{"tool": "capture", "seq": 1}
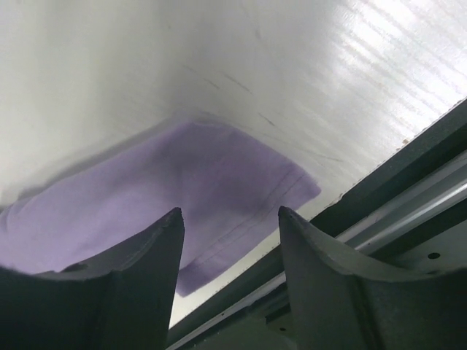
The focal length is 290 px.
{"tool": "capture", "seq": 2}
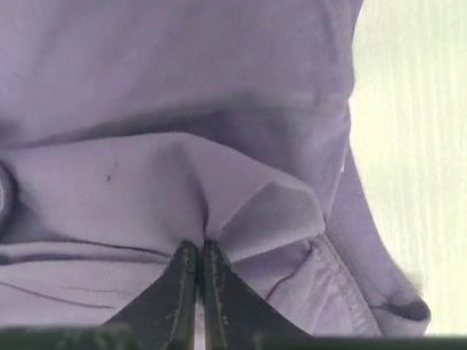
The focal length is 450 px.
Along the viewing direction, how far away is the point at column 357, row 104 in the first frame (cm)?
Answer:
11.7
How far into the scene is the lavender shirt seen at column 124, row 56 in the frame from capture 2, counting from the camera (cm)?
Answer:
15.7
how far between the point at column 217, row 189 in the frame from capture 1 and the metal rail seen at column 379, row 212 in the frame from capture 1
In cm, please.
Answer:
9.6
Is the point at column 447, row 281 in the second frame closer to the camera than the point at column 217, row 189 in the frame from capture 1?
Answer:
No.
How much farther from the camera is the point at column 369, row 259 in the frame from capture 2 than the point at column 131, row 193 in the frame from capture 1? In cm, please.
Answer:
4.1
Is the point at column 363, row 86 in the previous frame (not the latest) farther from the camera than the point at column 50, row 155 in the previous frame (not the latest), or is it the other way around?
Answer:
point at column 50, row 155 in the previous frame (not the latest)
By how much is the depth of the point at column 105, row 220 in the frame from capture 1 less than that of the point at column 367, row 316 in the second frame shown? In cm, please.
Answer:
3.4
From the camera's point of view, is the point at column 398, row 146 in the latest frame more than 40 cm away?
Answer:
No.
